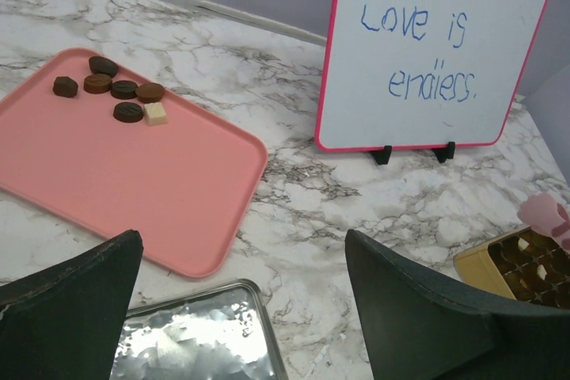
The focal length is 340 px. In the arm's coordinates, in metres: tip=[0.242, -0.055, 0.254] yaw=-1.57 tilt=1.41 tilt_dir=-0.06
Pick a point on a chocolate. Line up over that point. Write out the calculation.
Chocolate: at (98, 81)
Where the gripper would land: (174, 327)
Error right in the image ≈ -0.132 m
Error up in the image ≈ 0.289 m
Image right, in the arm's axes = (cos(yaw), sin(yaw)) = (cos(-1.57), sin(-1.57)) = (0.001, -1.000)
Image up, in the arm's axes = (-sin(yaw), cos(yaw)) = (1.000, 0.001)
Move = error right × image right + error up × image up = -0.132 × (0.001, -1.000) + 0.289 × (1.000, 0.001) = (0.289, 0.132) m
Goal = tip + move = (0.242, -0.055) + (0.289, 0.132) = (0.531, 0.077) m
Length of the move = √(0.289² + 0.132²) = 0.318 m
Lined up before moving (within 0.02 m)? 0.318 ≥ 0.02, so no
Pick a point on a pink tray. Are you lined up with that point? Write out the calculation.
Pink tray: at (161, 180)
Where the gripper would land: (174, 327)
Error right in the image ≈ -0.035 m
Error up in the image ≈ 0.168 m
Image right, in the arm's axes = (cos(yaw), sin(yaw)) = (cos(-1.57), sin(-1.57)) = (0.001, -1.000)
Image up, in the arm's axes = (-sin(yaw), cos(yaw)) = (1.000, 0.001)
Move = error right × image right + error up × image up = -0.035 × (0.001, -1.000) + 0.168 × (1.000, 0.001) = (0.168, 0.035) m
Goal = tip + move = (0.242, -0.055) + (0.168, 0.035) = (0.410, -0.020) m
Length of the move = √(0.168² + 0.035²) = 0.172 m
Lined up (within 0.02 m)? 0.172 ≥ 0.02, so no
